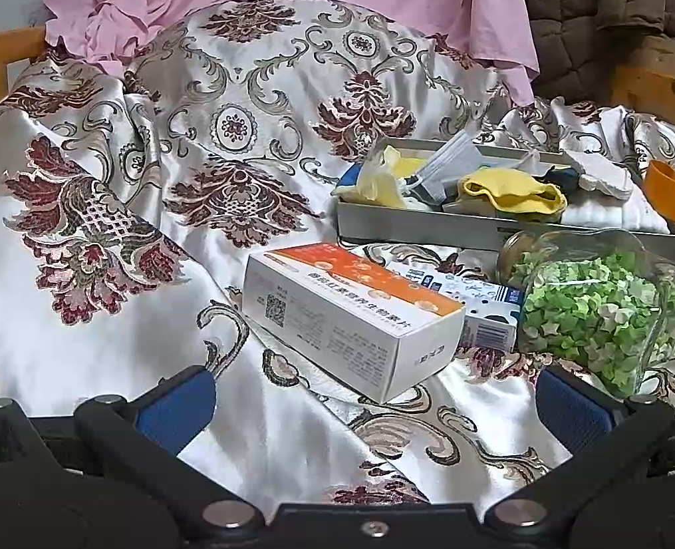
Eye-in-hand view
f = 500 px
- What distance is there between the grey tray at 503,228 and the patterned bedspread at 58,338 (centimeters)? No need to be exact.
- roughly 37 cm
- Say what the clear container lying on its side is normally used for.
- It is a jar, normally used for storing small items.
- Distance of the yellow cloth at 510,195 from the lens (centimeters)? No need to be exact.
- It's roughly 42 cm from the lens.
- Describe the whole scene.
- A gripper with two open jaws faces a shiny bedspread covered in ornate floral patterns. Two printed boxes and a clear jar lying on its side rest on the fabric, in front of a shallow open box filled with assorted soft items. Pink fabric hangs across the top of the view.
- So how far away from us is the grey tray at 503,228 in this picture (centimeters)? No need to be exact.
- Around 44 cm.
- depth from camera for the patterned bedspread at 58,338
Answer in centimeters. No need to be exact.
- Approximately 23 cm.
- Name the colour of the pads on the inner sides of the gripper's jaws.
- The pads are dark blue.
